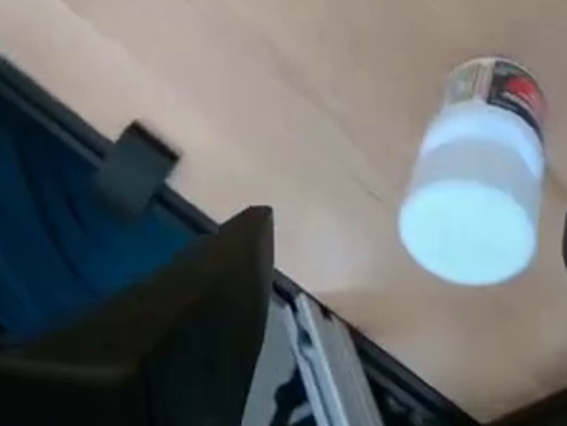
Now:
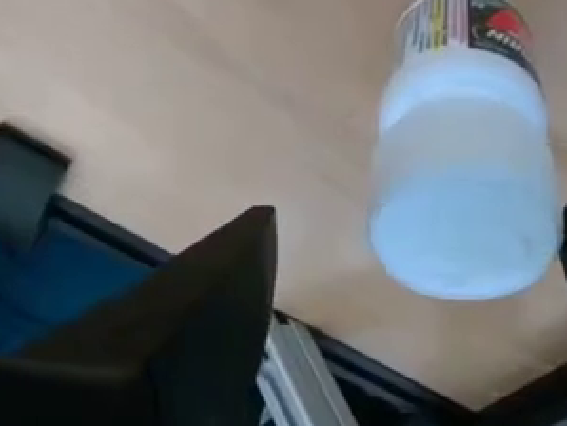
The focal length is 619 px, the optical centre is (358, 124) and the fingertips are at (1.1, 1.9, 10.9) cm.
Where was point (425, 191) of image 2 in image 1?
[445, 200]
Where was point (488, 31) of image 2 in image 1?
[503, 92]
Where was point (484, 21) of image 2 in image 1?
[502, 85]
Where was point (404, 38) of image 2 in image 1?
[445, 91]
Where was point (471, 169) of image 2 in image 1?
[476, 183]
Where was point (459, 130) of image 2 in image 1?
[472, 157]
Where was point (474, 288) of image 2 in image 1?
[478, 276]
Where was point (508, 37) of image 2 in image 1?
[519, 98]
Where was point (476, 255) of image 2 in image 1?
[480, 252]
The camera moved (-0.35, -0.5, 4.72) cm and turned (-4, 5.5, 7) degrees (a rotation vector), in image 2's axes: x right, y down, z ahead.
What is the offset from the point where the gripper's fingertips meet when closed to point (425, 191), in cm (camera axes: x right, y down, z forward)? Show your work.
Match in image 1: (445, 200)
Lens distortion: small
Corrected for the turn = (445, 200) rotated by (4, -5.5, -7) degrees = (391, 149)
Parallax in y = 149 − 191 = -42 px
Pixels from centre = 149 − 124 = 25 px
Depth = (focal length × move down − pixels from centre × move ahead) ÷ parallax = (619 × (-0.5) − 25 × 4.72) ÷ (-42) = (-309.5 − 118) ÷ (-42) = -427.5 ÷ (-42) = 10.2 cm
Right of the camera = (x − centre x) × depth ÷ focal length = (425 − 358) × 10.2 ÷ 619 = 1.1 cm
Down from the camera = (y − centre y) × depth ÷ focal length = (191 − 124) × 10.2 ÷ 619 = 1.1 cm
Offset = (right, down, depth) − fingertips = (1.1, 1.1, 10.2) − (1.1, 1.9, 10.9) = (0.0, -0.8, -0.7) cm
If I closed now, would that point be between the fingertips? yes
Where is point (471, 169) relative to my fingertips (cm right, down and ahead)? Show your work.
Match in image 1: (476, 183)
Lens distortion: small
Corrected for the turn = (476, 183) rotated by (4, -5.5, -7) degrees = (419, 128)
Parallax in x = 419 − 471 = -52 px
Pixels from centre = 419 − 358 = 61 px
Depth = (focal length × move right − pixels from centre × move ahead) ÷ parallax = (619 × (-0.35) − 61 × 4.72) ÷ (-52) = (-216.65 − 287.92) ÷ (-52) = -504.57 ÷ (-52) = 9.7 cm
Right of the camera = (x − centre x) × depth ÷ focal length = (471 − 358) × 9.7 ÷ 619 = 1.8 cm
Down from the camera = (y − centre y) × depth ÷ focal length = (169 − 124) × 9.7 ÷ 619 = 0.7 cm
Offset = (right, down, depth) − fingertips = (1.8, 0.7, 9.7) − (1.1, 1.9, 10.9) = (0.7, -1.2, -1.2) cm
If I closed now, would that point be between the fingertips? maybe
